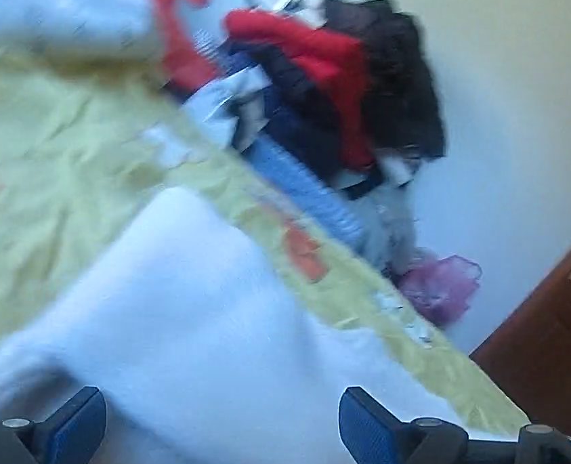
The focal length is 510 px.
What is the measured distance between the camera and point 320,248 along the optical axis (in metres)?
0.551

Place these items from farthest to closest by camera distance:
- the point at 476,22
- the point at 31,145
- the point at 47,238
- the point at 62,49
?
1. the point at 476,22
2. the point at 62,49
3. the point at 31,145
4. the point at 47,238

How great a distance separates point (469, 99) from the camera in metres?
2.153

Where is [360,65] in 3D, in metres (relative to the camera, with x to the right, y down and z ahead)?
(0.262, -0.562, 1.638)

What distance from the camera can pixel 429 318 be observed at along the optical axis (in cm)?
201.8

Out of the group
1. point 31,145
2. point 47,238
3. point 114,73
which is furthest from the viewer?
point 114,73

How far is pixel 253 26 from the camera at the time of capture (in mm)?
1707

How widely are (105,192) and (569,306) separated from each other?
93.24 inches

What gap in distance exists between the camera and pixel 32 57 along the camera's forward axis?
359 mm

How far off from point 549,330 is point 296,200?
6.283 feet

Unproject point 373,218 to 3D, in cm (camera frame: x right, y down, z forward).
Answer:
(31.9, -5.1, 181.7)

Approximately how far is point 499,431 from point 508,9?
2165 millimetres

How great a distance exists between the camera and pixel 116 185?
1.024 ft

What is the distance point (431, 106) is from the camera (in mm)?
2041

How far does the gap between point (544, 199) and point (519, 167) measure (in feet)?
0.623

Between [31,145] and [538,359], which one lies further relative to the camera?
[538,359]

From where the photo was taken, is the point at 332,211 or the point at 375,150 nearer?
the point at 332,211

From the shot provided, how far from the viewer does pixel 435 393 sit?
1.446 ft

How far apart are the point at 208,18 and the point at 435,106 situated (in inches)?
45.55

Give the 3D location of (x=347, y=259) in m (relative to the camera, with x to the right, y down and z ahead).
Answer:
(0.076, 0.032, 0.618)

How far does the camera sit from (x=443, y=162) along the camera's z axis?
2.217m

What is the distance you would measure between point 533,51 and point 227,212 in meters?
2.195

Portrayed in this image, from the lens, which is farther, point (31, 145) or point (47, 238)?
point (31, 145)
